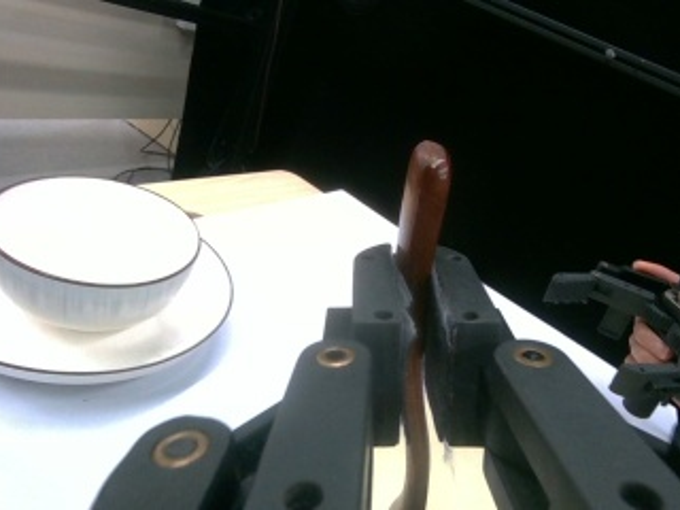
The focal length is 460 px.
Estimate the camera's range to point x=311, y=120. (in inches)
59.5
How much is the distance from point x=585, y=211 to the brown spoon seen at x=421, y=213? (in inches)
46.6
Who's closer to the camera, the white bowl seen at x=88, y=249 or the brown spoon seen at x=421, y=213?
brown spoon
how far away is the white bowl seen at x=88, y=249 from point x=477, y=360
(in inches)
12.3
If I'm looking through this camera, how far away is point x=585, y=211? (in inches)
43.6
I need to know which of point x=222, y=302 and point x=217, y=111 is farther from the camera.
point x=217, y=111
